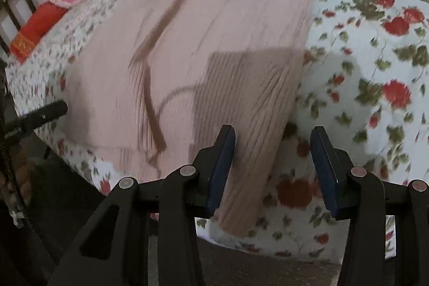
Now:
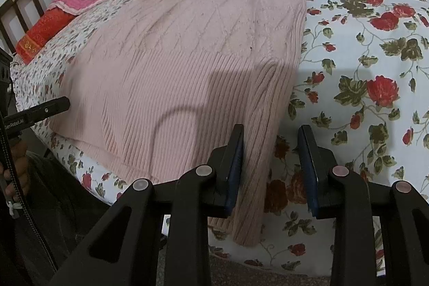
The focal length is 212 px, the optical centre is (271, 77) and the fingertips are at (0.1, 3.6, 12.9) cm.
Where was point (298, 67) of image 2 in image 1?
[317, 70]
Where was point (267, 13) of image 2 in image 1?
[276, 11]
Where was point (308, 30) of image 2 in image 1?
[325, 34]
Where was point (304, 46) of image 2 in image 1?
[322, 50]
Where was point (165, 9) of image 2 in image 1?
[166, 3]
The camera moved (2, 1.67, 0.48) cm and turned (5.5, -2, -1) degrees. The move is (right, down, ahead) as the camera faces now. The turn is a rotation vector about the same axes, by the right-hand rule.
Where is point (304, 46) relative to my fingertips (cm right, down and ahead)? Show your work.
Same point in image 1: (322, 50)
Lens distortion: small
With the camera's turn undone = (322, 50) rotated by (-5.5, 2, 1) degrees = (330, 71)
Disparity in x = 330 - 304 = 26 px
Pixels from centre = 330 - 271 = 59 px
Depth = (focal length * move right - pixels from centre * move ahead) / disparity = (212 * 2 - 59 * 0.48) / 26 = (424 - 28.32) / 26 = 395.68 / 26 = 15.2 cm
Right of the camera = (x - centre x) * depth / focal length = (304 - 271) * 15.2 / 212 = 2.4 cm
Down from the camera = (y - centre y) * depth / focal length = (46 - 77) * 15.2 / 212 = -2.2 cm
From the fingertips = (right, down, depth) - fingertips = (2.4, -2.2, 15.2) - (0.1, 3.6, 12.9) = (2.3, -5.8, 2.3) cm
If I closed now, would that point be between the fingertips? no
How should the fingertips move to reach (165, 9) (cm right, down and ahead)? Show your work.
Same point in image 1: (166, 3)
Lens distortion: too large to triangulate
Estimated depth: about 22.6 cm
Right of the camera: about -13.0 cm
Down from the camera: about -8.3 cm
From the fingertips = (right, down, depth) - fingertips = (-13.0, -8.3, 22.6) - (0.1, 3.6, 12.9) = (-13.1, -11.9, 9.7) cm
If I closed now, would that point be between the fingertips? no
